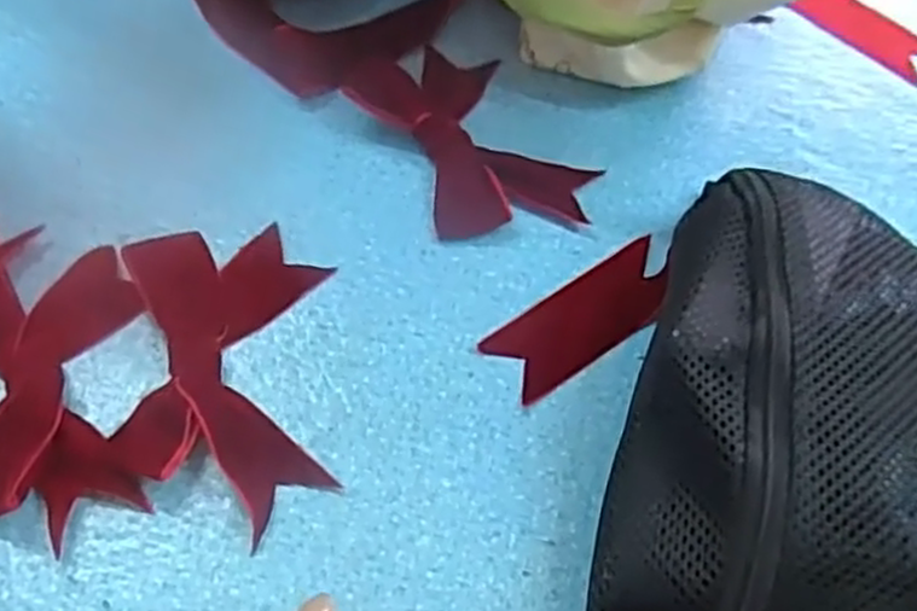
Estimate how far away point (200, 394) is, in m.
0.383
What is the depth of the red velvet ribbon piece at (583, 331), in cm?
42.5
